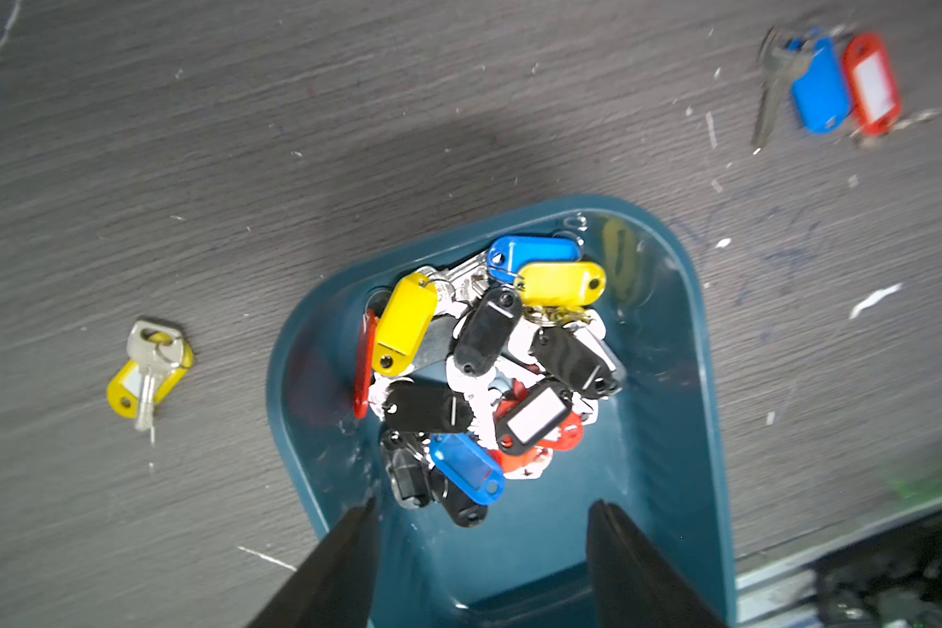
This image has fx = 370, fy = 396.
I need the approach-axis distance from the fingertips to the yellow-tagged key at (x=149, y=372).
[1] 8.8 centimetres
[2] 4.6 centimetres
[1] 8.8 centimetres

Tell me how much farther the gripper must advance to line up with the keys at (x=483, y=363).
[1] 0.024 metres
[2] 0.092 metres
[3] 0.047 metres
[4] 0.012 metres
[2] 0.092 metres

